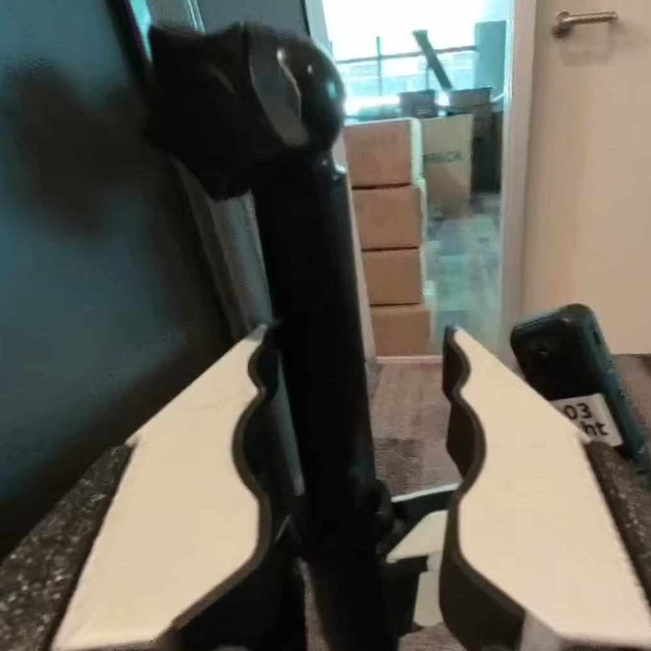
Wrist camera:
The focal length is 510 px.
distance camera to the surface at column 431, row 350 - 176 centimetres.
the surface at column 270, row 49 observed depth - 10 centimetres.
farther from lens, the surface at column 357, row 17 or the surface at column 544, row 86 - The surface at column 357, row 17.
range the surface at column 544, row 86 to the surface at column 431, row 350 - 84 centimetres.
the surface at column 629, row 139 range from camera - 138 centimetres.
